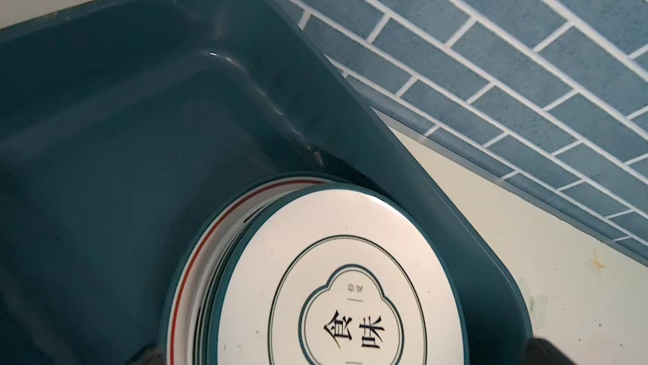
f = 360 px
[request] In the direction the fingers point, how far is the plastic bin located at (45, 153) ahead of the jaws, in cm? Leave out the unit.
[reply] 14.7
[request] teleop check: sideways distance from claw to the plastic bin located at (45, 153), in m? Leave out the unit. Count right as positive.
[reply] -0.188
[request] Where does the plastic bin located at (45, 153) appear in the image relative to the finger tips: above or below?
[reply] above
